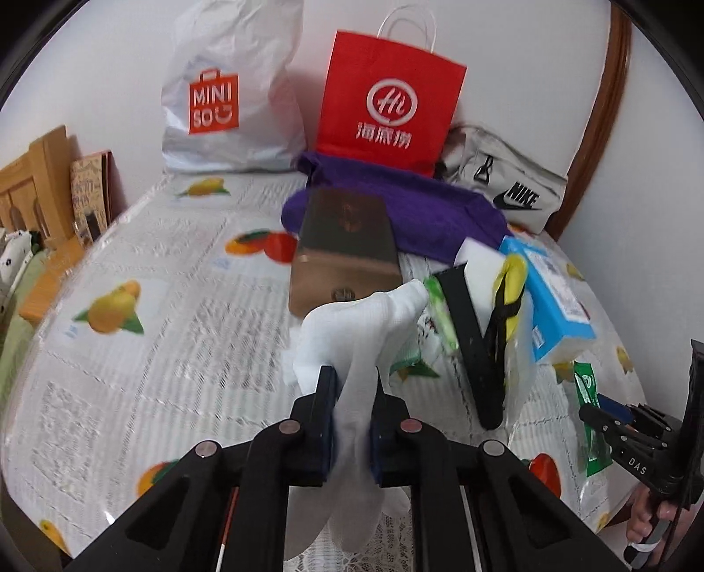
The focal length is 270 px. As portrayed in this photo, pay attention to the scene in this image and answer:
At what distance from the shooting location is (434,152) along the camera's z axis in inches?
16.58

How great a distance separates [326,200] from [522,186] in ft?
1.523

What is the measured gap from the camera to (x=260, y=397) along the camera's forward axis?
0.167 meters

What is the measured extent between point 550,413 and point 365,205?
0.918 feet

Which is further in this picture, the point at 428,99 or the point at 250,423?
the point at 428,99

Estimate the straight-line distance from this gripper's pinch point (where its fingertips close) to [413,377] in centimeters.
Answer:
9.3

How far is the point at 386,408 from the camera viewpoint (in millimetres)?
88

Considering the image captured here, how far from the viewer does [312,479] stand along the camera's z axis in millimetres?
63

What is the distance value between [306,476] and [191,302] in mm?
194

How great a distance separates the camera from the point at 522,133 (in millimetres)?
477

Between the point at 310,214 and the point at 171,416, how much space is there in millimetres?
191

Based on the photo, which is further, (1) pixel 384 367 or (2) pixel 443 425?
(2) pixel 443 425

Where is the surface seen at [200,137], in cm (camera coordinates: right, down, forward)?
(-22.4, -25.6, 30.7)

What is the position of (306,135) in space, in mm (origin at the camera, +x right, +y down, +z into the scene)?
(-78, -321, 434)

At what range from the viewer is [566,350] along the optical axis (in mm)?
222

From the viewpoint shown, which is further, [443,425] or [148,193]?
[148,193]

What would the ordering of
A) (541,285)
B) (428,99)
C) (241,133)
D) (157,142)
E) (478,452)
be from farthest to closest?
(157,142), (428,99), (241,133), (541,285), (478,452)

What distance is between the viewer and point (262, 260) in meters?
0.258

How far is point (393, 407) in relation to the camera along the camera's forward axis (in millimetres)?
89

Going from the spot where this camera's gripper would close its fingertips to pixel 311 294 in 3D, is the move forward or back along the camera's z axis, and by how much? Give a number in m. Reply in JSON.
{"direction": "forward", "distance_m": 0.071}

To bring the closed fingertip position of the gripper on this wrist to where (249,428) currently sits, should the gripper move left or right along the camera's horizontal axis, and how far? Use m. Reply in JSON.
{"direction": "left", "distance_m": 0.062}

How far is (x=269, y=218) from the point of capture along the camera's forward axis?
1.020 ft

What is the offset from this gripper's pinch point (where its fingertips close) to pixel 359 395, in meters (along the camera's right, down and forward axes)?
(0.005, 0.000, -0.031)

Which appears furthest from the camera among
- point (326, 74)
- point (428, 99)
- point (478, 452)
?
point (326, 74)

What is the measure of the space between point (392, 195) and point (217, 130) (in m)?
0.301

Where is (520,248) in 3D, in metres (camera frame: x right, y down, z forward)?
(0.214, -0.071, 0.282)

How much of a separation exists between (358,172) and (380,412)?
17.06 inches
